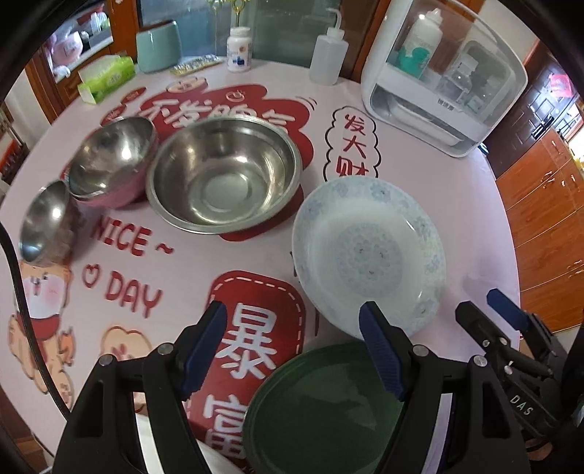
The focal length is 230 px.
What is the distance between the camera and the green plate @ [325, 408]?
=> 6.5 inches.
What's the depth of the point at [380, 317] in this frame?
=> 3.8 inches.
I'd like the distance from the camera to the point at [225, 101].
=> 11.9 inches.
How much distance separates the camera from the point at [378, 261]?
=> 9.0 inches.
